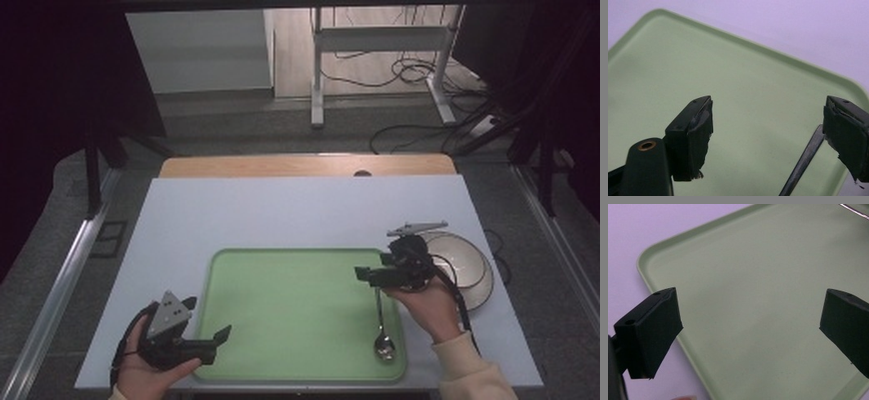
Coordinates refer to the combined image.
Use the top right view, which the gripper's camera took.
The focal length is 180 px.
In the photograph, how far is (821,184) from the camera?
144 mm

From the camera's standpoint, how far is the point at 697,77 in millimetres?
241

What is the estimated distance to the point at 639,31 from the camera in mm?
329

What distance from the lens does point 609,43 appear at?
35.0 cm

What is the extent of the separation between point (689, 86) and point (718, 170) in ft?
0.377

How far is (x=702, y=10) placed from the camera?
0.304 metres

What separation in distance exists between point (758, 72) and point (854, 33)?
121 millimetres

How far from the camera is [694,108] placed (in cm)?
8.8

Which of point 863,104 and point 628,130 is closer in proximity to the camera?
point 863,104

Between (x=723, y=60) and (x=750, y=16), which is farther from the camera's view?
(x=750, y=16)

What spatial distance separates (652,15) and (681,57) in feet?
0.427

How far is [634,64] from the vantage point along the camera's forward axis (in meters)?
0.295

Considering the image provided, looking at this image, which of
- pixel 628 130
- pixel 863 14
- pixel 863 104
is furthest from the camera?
pixel 628 130

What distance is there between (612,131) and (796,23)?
0.933 feet

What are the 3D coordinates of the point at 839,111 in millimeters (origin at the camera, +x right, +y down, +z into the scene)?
(50, 7, 83)

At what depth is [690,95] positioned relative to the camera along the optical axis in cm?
23.3

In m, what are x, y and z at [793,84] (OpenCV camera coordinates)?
(0.061, -0.015, 0.190)
